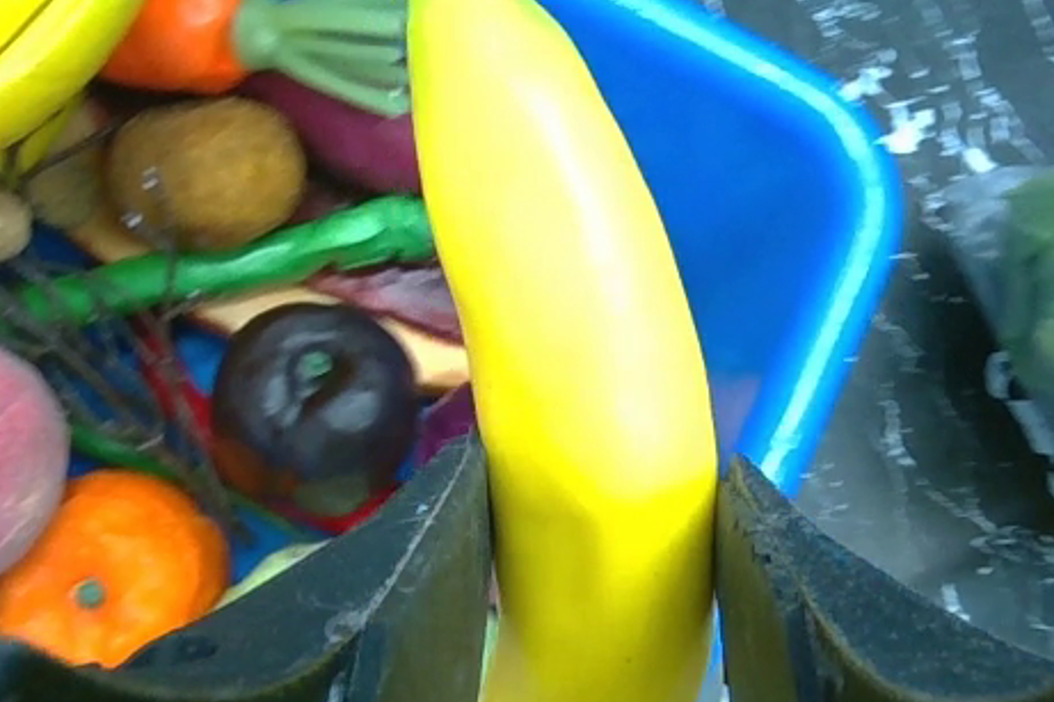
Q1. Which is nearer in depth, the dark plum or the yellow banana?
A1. the yellow banana

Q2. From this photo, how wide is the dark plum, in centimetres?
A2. 5.8 cm

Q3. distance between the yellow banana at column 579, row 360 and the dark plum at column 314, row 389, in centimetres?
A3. 17.9 cm

